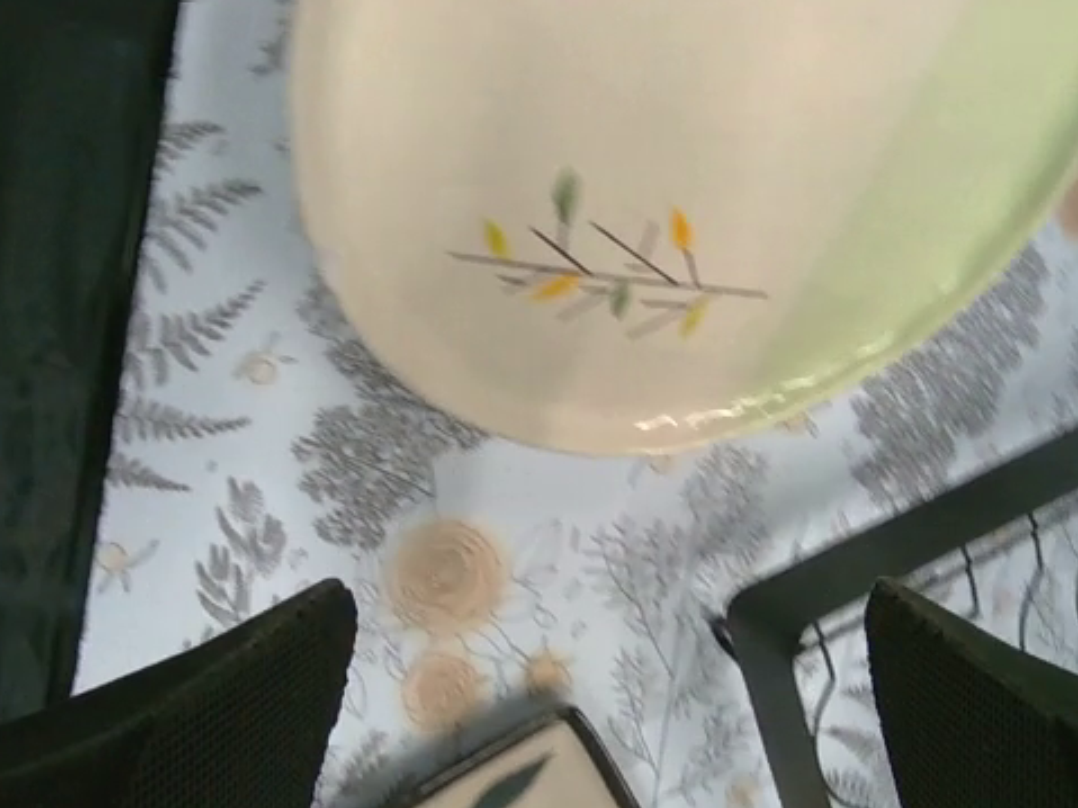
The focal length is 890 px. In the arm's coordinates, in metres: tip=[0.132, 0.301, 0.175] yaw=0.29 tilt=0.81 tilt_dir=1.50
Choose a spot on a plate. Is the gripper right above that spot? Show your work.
Plate: pixel (642, 192)
Going straight down, the gripper lands at: (444, 483)
Error right in the image ~ 0.043 m
Error up in the image ~ 0.086 m
Image right, in the arm's axes = (cos(yaw), sin(yaw)) = (cos(0.29), sin(0.29)) = (0.958, 0.286)
Image up, in the arm's axes = (-sin(yaw), cos(yaw)) = (-0.286, 0.958)
Move = error right * image right + error up * image up = 0.043 * (0.958, 0.286) + 0.086 * (-0.286, 0.958) = (0.017, 0.095) m
New position = tip + move = (0.132, 0.301) + (0.017, 0.095) = (0.149, 0.396) m
Distance to move = sqrt(0.017**2 + 0.095**2) = 0.097 m
Lined up (within 0.02 m)? 0.097 >= 0.02, so no
